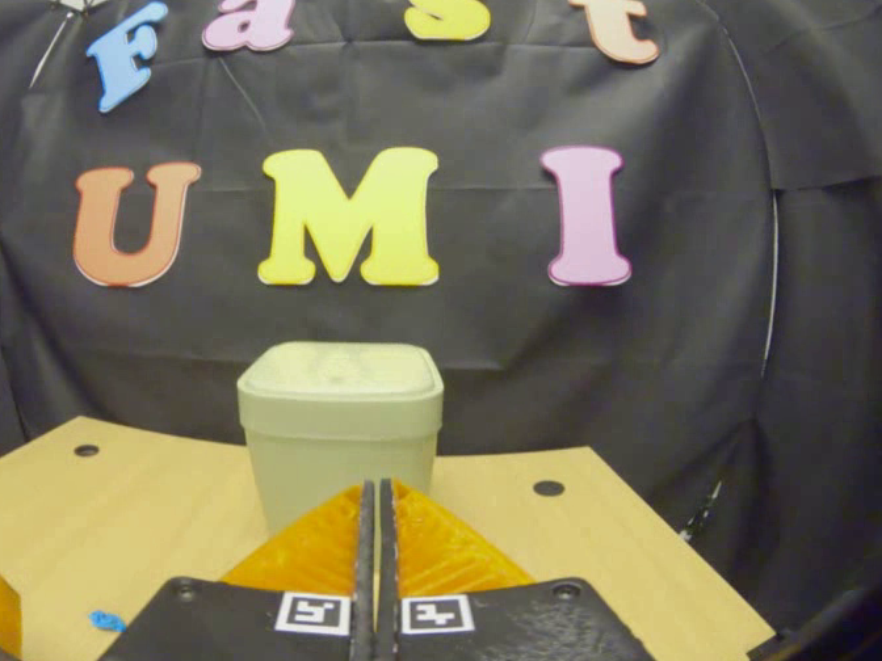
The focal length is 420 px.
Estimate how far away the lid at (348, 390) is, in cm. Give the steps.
Physical size: about 19.0 cm
Edges: (238, 387), (441, 393)
Size in the image = sqrt((441 - 238)^2 + (393 - 387)^2) = 203 px
Distance = focal length * physical size / size in the image = 420 * 19.0 / 203 = 39.3 cm
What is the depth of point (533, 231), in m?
0.721
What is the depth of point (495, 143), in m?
0.733
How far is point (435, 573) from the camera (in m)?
0.083
